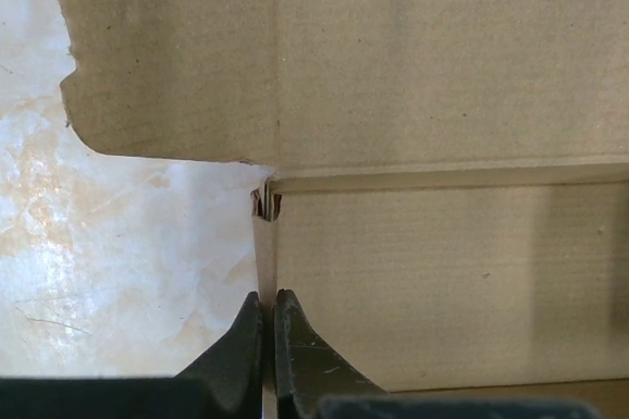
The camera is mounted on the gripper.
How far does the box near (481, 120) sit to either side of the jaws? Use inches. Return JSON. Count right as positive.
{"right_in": 2.1}
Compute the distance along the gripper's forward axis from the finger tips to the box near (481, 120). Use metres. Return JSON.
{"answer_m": 0.020}
